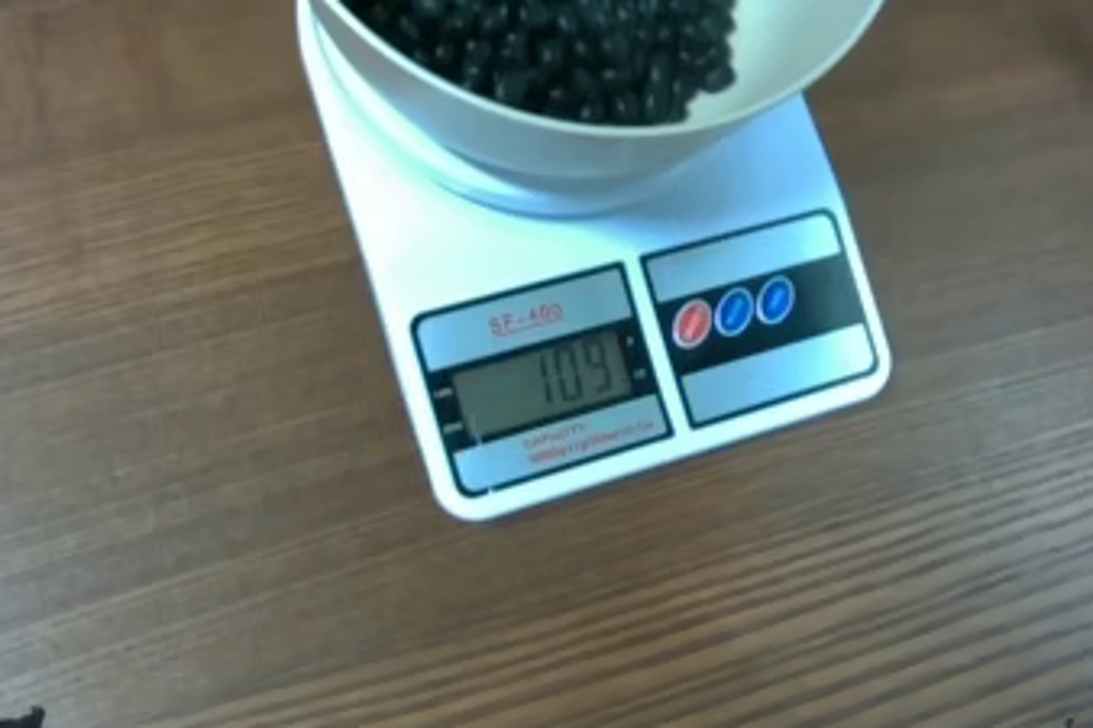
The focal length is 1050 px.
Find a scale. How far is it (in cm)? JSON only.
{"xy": [635, 318], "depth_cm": 31.9}
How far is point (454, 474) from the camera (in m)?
0.303
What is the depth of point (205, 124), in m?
0.328
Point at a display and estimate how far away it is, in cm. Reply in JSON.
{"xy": [561, 380], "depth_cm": 31.3}
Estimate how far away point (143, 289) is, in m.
0.314
